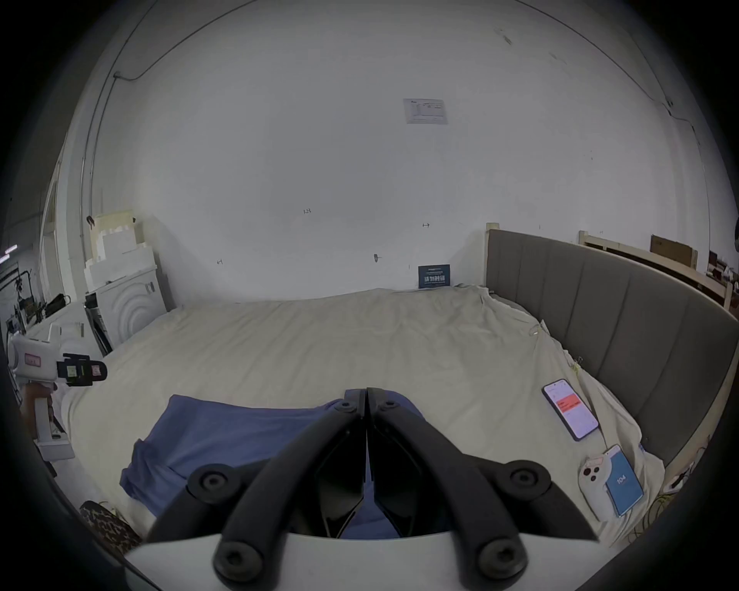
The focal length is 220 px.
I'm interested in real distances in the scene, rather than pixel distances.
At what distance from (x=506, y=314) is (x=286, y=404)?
0.758 meters

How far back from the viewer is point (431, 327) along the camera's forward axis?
28.19 inches

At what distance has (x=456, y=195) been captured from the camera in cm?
101.0

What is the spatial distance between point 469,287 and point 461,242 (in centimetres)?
25.6

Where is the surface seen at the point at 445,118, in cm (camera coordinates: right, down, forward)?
(40.1, -94.2, 86.3)

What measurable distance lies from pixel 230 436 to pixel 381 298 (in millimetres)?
833

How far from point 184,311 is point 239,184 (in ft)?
2.791

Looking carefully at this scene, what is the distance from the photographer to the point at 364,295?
1101mm

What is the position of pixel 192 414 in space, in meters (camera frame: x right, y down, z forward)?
(-0.445, 0.298, 0.373)

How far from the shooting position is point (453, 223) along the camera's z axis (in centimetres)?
106.2

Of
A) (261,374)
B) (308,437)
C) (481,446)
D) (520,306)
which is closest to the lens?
(308,437)

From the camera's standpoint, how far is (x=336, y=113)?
34.56 inches

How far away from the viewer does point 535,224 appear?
102.0 centimetres

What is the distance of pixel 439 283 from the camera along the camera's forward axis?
1.170 metres

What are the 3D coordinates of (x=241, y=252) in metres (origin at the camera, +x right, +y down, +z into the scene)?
(-0.774, -0.264, 1.152)

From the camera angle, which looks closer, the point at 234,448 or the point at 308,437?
the point at 308,437

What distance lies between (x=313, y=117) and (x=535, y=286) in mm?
1296

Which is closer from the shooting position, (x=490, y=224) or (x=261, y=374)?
(x=261, y=374)

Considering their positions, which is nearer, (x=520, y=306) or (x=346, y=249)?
(x=520, y=306)

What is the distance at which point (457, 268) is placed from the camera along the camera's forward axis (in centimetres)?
114.0

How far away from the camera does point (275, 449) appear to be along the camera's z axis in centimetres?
32.9

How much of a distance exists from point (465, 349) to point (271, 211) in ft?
3.739

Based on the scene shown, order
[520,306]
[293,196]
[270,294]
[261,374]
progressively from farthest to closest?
1. [270,294]
2. [293,196]
3. [520,306]
4. [261,374]
